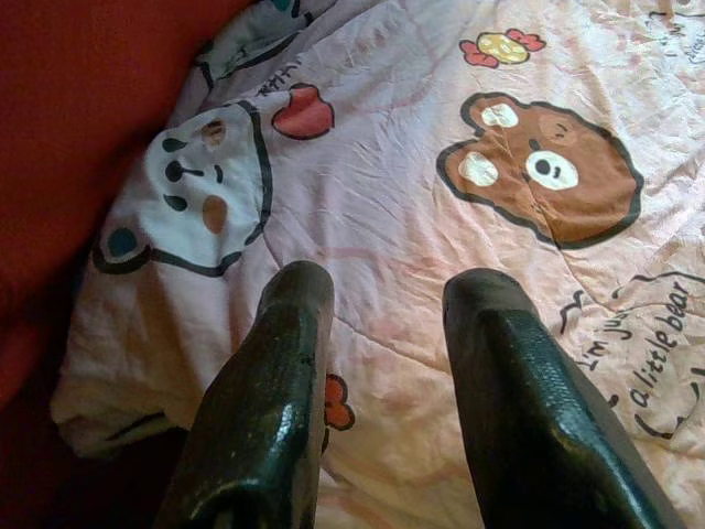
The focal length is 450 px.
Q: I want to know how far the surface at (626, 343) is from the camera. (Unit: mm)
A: It's about 335 mm away.
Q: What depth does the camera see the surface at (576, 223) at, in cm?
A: Roughly 41.8 cm.
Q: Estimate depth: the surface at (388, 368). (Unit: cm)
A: Somewhere near 33.8 cm.
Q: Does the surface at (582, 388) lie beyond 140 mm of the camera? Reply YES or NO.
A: NO
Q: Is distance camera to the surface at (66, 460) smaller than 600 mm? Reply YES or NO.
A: YES
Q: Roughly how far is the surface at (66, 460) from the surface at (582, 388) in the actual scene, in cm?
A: 55.0 cm
